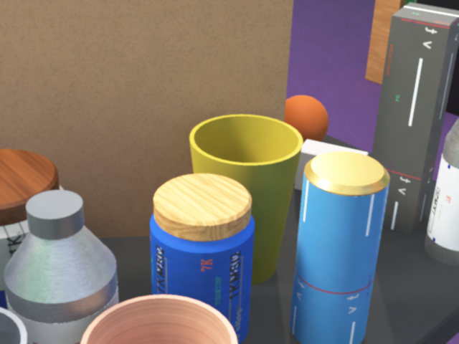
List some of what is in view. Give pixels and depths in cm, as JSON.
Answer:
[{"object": "can", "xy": [337, 247], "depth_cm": 44.7}, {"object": "box", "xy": [414, 107], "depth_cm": 57.5}]

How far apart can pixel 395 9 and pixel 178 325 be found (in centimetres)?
300.8

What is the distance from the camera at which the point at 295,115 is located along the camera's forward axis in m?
0.727

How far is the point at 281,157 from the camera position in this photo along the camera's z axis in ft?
1.830

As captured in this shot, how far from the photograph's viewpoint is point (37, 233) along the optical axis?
383mm

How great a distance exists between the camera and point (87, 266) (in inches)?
15.43

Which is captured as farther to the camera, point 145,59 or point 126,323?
point 145,59

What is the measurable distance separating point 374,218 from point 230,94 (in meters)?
0.169

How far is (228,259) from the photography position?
44.5 cm

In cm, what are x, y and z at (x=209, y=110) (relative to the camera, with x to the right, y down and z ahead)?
(-1.5, -4.8, 56.0)

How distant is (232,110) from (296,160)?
0.254 ft

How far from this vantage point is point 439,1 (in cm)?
299.9

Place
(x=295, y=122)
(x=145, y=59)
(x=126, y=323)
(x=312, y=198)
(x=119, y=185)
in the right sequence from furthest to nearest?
(x=295, y=122) → (x=119, y=185) → (x=145, y=59) → (x=312, y=198) → (x=126, y=323)

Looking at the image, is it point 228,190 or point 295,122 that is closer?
point 228,190

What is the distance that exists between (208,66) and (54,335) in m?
0.239

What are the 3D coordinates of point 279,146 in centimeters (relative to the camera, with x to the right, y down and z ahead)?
(3.9, -2.0, 55.7)

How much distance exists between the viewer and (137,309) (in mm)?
409

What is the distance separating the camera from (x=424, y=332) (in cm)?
51.7
